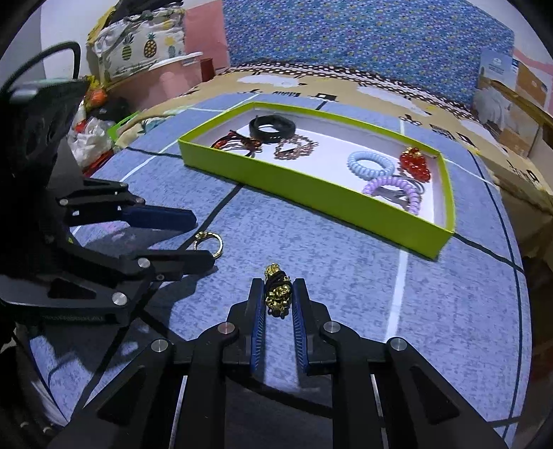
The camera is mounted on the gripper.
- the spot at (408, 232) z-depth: 14.0 cm
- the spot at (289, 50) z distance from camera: 106.6 cm
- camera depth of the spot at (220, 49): 114.0 cm
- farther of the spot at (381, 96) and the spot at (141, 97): The spot at (141, 97)
